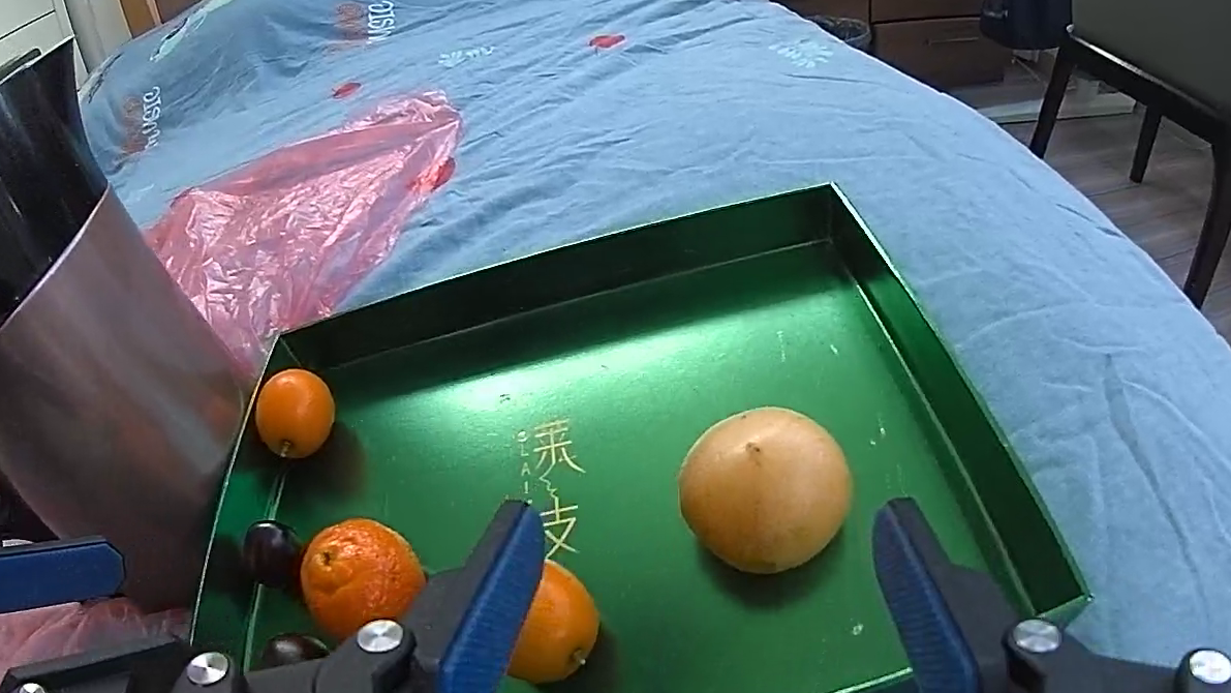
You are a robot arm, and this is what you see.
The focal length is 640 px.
- Suppose the camera faces due south. Is the pale yellow-brown round fruit located at <764, 482> on the east or west side of the small orange located at <362, 571>?
A: east B: west
- B: west
- If the wrist turned the camera away from the small orange located at <362, 571>, would it be turning right or left?
A: right B: left
- A: right
